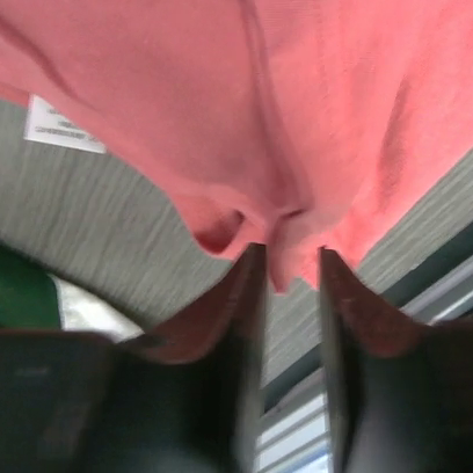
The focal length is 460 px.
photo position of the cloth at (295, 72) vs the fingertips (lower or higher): higher
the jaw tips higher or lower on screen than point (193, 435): higher
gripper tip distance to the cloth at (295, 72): 6 centimetres
